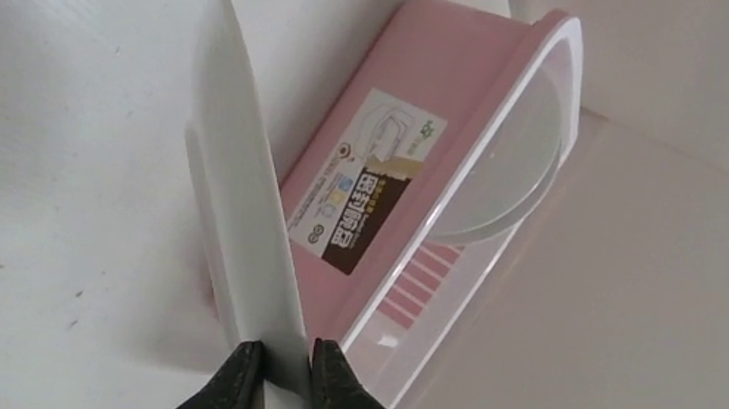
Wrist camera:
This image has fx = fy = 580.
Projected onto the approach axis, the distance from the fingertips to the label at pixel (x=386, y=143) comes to 12.5 inches.
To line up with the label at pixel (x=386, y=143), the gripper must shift right.
